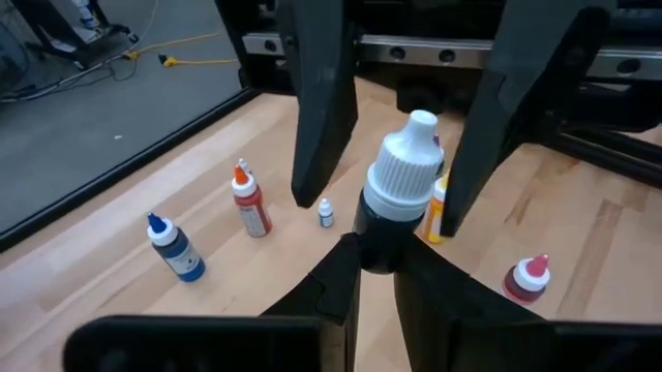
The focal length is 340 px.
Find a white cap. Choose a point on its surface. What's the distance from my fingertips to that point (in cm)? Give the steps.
Where the fingertips would meet: at (365, 247), depth ≈ 11.0 cm
White cap: at (403, 169), depth ≈ 7.8 cm
Forward = object depth − fingertip depth = 7.8 − 11.0 = -3.2 cm
Right of the fingertips ≈ 0.6 cm
Down from the fingertips ≈ -2.4 cm
Distance = √(forward² + right² + down²) = √((-3.2)² + 0.6² + (-2.4)²) = 4.0 cm
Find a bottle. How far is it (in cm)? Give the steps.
Position in the image: (171, 243)
Edge pixels: (162, 255), (185, 235)
Span in pixels = √((185 − 162)² + (255 − 235)²) = 30 px
Actual span ≈ 3.3 cm
Distance = focal length × actual span ÷ span in pixels = 340 × 3.3 ÷ 30 = 37.4 cm
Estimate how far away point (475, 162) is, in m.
0.094
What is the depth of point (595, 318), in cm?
36.5
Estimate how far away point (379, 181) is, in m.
0.084
